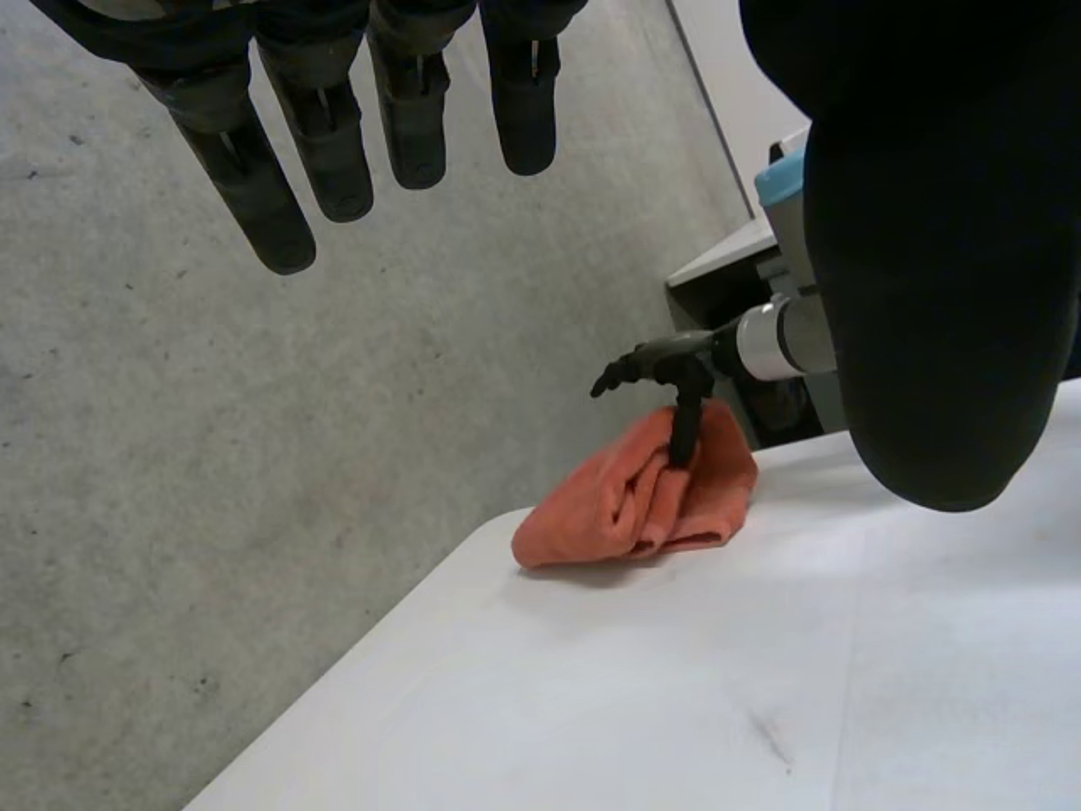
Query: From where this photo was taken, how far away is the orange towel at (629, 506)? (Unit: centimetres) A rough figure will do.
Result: 57 centimetres
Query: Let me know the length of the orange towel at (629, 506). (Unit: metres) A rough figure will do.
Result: 0.21 metres
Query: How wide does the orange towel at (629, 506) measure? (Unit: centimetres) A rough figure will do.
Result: 11 centimetres
